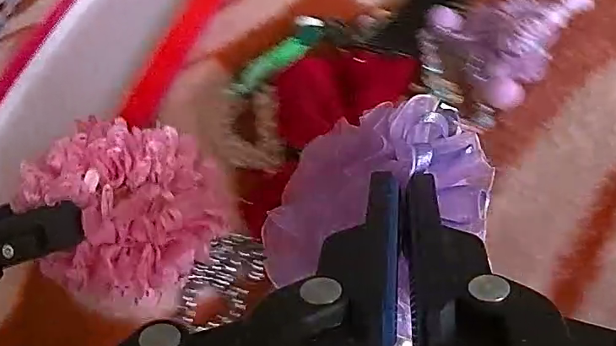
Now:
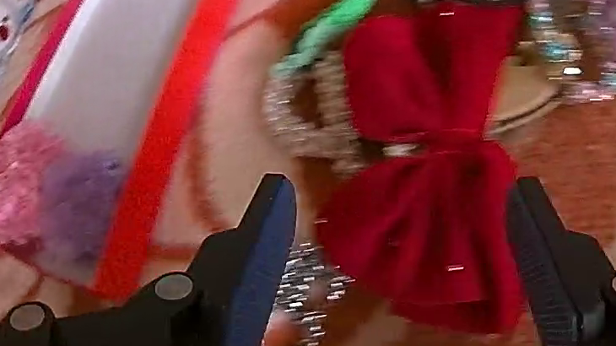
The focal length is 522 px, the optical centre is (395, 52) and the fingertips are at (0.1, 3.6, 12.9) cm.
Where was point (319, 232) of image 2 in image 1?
[247, 226]
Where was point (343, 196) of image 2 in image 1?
[269, 199]
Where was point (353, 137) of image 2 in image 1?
[280, 152]
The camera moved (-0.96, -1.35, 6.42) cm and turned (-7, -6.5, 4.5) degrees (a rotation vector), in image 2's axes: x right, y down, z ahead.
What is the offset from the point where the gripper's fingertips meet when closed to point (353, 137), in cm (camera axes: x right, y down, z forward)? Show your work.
In image 1: (280, 152)
Lens distortion: small
Corrected for the turn = (280, 152) rotated by (7, 6.5, -4.5) degrees = (348, 92)
Parallax in y = 92 - 137 = -45 px
Pixels from centre = 92 - 52 = 40 px
Depth = (focal length * move down - pixels from centre * move ahead) / parallax = (522 * (-1.35) - 40 * 6.42) / (-45) = (-704.7 - 256.8) / (-45) = -961.5 / (-45) = 21.4 cm
Right of the camera = (x - centre x) * depth / focal length = (353 - 395) * 21.4 / 522 = -1.7 cm
Down from the camera = (y - centre y) * depth / focal length = (137 - 52) * 21.4 / 522 = 3.5 cm
Offset = (right, down, depth) - fingertips = (-1.7, 3.5, 21.4) - (0.1, 3.6, 12.9) = (-1.8, -0.1, 8.5) cm
Between the fingers? no
